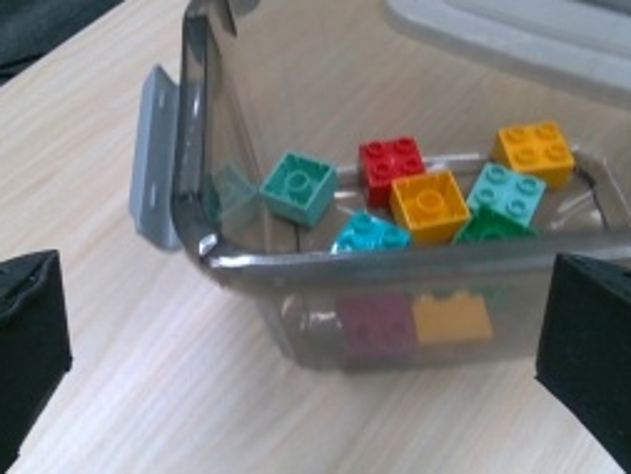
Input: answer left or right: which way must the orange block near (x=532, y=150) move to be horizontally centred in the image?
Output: left
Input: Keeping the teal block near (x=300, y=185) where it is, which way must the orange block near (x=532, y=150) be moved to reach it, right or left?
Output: left
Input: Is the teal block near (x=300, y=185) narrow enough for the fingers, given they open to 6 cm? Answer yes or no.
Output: yes
